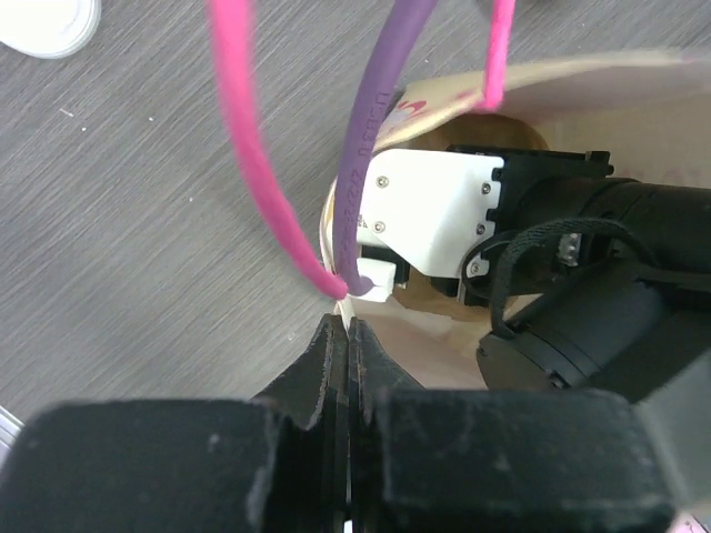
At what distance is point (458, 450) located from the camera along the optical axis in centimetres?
3.2

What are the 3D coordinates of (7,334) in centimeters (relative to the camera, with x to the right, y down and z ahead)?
(-31.9, 6.0, 39.4)

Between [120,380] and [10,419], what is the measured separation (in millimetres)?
112

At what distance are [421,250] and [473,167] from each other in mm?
43

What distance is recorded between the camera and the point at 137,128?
1.200ft

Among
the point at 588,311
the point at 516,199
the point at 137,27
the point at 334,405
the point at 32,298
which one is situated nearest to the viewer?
the point at 334,405

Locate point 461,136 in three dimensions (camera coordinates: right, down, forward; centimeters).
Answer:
(8.7, -11.0, 36.1)

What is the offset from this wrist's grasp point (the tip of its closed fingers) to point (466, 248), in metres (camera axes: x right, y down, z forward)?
(0.054, -0.028, 0.051)

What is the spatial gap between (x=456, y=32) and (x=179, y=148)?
25.8cm

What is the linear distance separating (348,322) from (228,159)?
0.289 meters

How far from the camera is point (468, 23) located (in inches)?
14.67

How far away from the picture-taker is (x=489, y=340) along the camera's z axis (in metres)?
0.141

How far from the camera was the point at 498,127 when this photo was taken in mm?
355

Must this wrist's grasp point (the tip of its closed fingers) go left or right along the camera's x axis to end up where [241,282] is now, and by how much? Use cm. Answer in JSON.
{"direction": "left", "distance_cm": 10.3}

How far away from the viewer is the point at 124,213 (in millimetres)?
380

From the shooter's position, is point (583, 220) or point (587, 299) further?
point (583, 220)

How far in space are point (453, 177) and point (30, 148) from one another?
0.364 m

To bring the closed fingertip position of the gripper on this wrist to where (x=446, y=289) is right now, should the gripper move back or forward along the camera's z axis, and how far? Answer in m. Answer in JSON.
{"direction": "forward", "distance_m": 0.084}

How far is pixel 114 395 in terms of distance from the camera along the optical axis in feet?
1.366

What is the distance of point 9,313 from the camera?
0.390 meters

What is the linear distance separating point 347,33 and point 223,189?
0.555 ft

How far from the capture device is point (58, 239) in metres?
0.379

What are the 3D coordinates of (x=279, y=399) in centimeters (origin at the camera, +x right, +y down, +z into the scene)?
(-1.4, 2.3, 7.8)

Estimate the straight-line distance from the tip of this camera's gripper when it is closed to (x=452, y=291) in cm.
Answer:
10.0

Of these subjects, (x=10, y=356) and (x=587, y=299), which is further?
(x=10, y=356)

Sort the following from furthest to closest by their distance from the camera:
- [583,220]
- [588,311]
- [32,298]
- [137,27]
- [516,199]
[32,298] > [137,27] > [516,199] > [583,220] > [588,311]

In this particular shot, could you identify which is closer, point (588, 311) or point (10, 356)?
point (588, 311)
